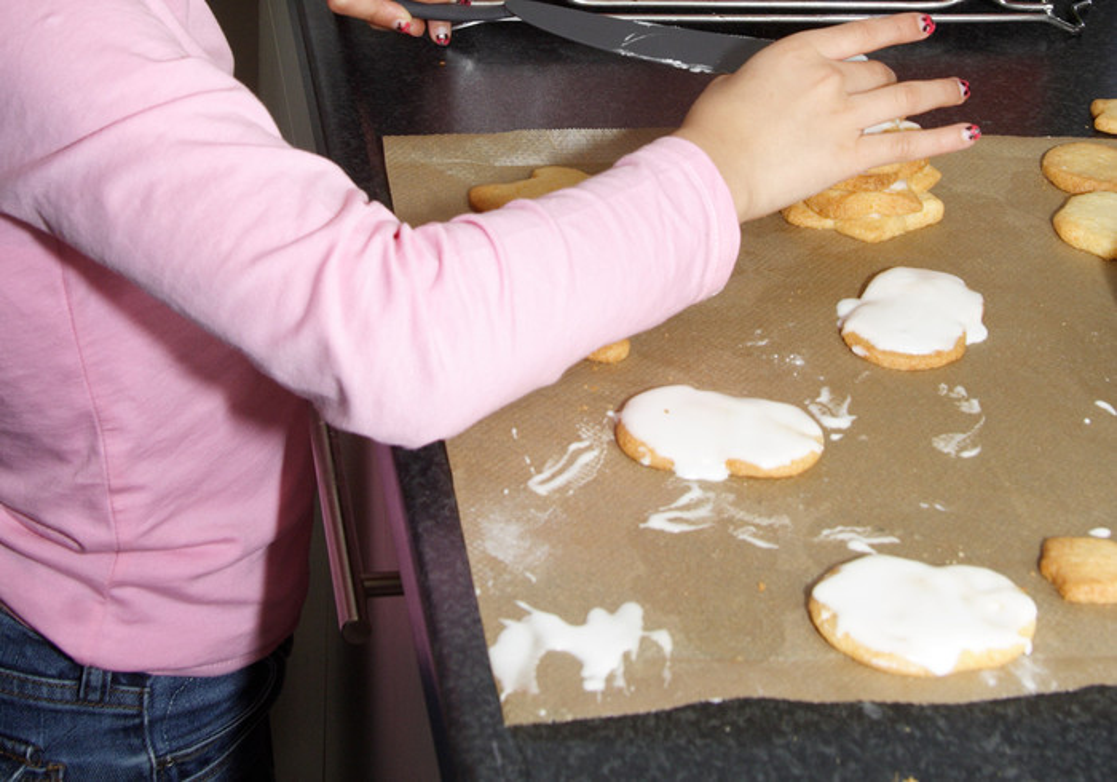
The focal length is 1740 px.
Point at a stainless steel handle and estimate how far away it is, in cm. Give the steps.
Pixel: (345, 545)
Edge pixels: (315, 417), (367, 639)
Size in the image = √((367 - 315)² + (639 - 417)²) = 228 px
True size ≈ 9.5 cm
Distance from the camera = focal length × true size / size in the image = 1740 × 9.5 / 228 = 72.5 cm
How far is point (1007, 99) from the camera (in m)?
0.891
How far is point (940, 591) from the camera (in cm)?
59.7
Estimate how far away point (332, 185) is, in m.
0.614
